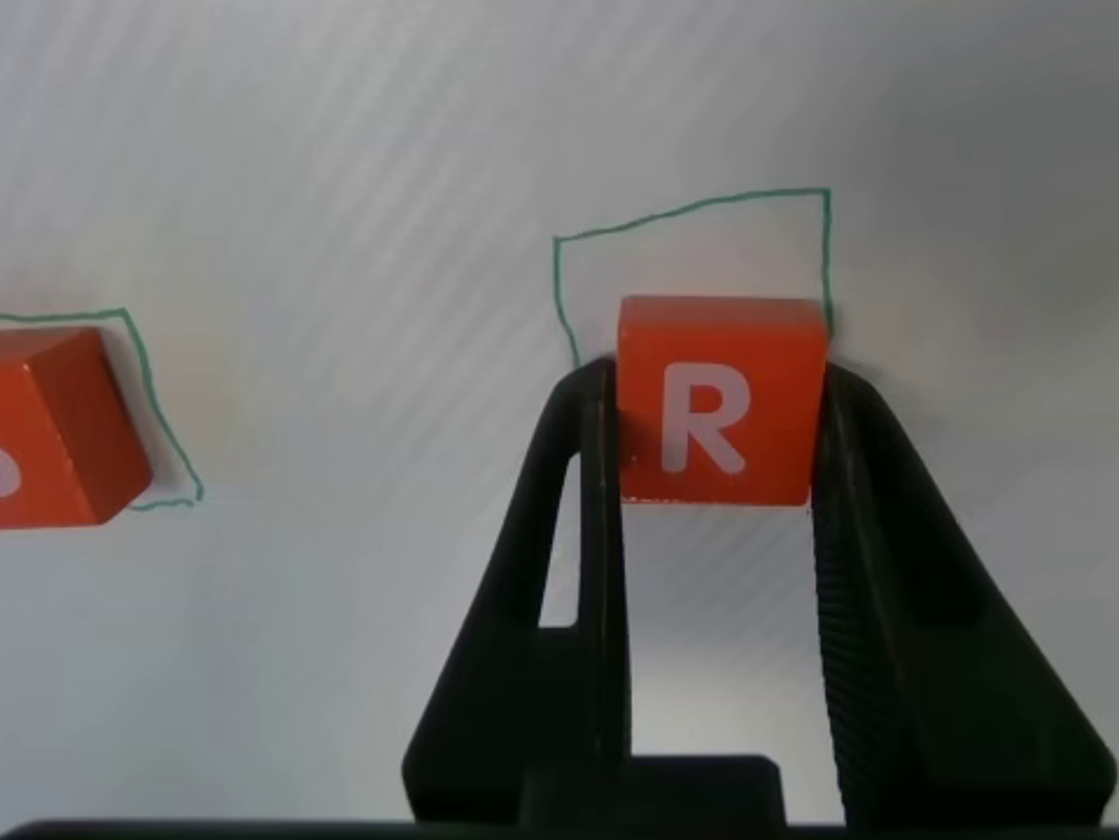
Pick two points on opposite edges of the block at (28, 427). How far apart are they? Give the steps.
Physical size ≈ 3.1 cm
Opposite edges: (24, 329), (32, 525)
Size in pixels = √((32 - 24)² + (525 - 329)²) = 196 px
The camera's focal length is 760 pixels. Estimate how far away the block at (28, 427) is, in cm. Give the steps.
Distance = focal length · physical size / size in pixels = 760 · 3.1 / 196 = 12.0 cm
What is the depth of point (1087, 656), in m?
0.148
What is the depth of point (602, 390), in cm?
11.1
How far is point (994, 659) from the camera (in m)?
0.074
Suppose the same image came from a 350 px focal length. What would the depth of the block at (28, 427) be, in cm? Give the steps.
Distance = focal length · physical size / size in pixels = 350 · 3.1 / 196 = 5.5 cm
